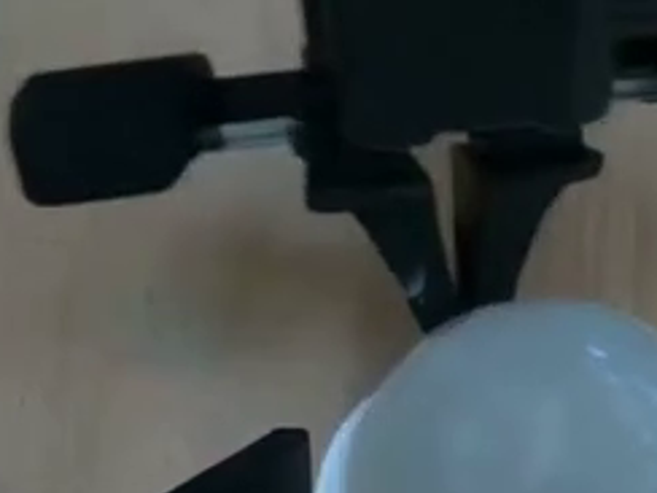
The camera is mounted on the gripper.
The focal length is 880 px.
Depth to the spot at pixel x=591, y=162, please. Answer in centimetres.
19.6 cm

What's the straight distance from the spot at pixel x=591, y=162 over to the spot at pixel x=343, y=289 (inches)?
3.9 in

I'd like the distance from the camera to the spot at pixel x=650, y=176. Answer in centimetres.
27.6 cm

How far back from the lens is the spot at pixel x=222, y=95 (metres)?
0.208 m

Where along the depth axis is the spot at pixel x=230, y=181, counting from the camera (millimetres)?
286 mm

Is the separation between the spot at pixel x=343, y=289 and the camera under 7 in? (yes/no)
No

